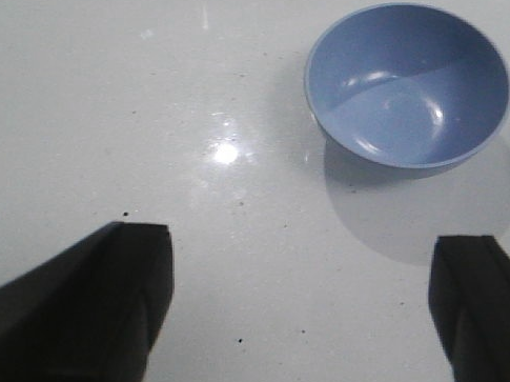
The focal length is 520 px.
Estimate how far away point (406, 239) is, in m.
0.340
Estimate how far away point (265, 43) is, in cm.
42.3
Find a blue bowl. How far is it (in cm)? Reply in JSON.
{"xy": [408, 84], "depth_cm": 39.5}
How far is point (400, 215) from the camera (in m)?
0.348
